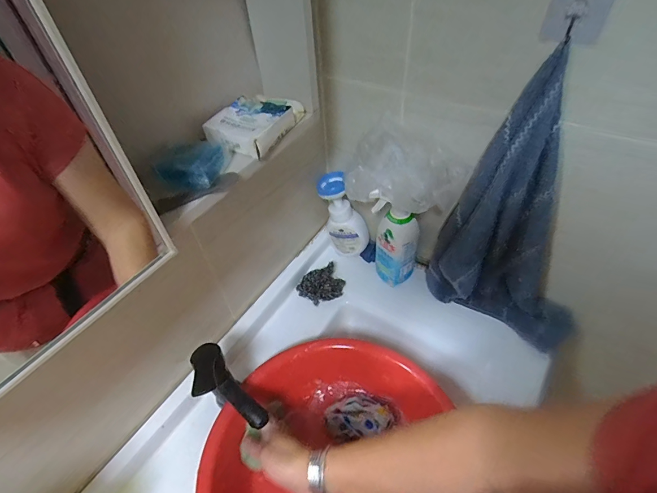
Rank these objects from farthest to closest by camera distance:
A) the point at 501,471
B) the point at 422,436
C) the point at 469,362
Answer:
the point at 469,362, the point at 422,436, the point at 501,471

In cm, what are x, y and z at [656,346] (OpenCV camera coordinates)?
(49.5, 15.2, 54.5)

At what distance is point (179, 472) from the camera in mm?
536

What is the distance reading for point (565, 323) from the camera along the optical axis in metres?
0.611

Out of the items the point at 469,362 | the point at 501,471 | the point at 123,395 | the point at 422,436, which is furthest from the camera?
the point at 469,362

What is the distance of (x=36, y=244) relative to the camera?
593mm

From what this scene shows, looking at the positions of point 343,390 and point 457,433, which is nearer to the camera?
point 457,433

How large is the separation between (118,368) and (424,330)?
1.627 feet

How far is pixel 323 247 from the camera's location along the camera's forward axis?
75.6cm

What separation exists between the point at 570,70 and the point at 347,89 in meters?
0.294

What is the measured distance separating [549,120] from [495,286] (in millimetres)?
304

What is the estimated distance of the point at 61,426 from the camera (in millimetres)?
472

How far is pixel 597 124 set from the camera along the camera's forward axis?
41.2 centimetres

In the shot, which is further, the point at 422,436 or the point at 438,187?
the point at 438,187

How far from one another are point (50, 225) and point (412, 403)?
65.9cm

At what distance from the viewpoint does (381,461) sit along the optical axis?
1.330 ft

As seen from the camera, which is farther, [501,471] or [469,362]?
[469,362]

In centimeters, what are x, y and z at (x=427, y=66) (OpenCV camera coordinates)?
(13.3, -24.1, 48.5)

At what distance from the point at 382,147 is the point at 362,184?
0.202 ft

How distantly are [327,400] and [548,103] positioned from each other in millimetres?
545

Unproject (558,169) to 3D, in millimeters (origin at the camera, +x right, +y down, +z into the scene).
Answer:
(293, -97, 459)

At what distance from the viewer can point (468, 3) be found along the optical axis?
405 mm

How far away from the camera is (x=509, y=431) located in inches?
14.37
